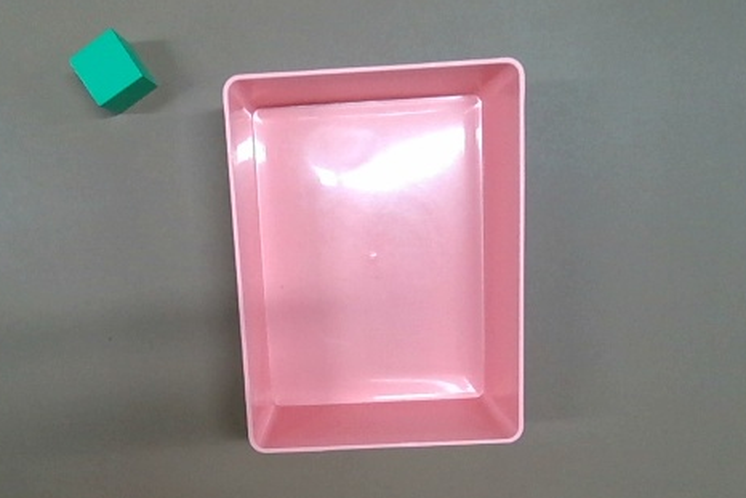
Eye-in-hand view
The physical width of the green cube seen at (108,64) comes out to 5.3 centimetres.
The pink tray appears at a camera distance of 60.1 centimetres.
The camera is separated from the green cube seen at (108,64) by 54.5 centimetres.
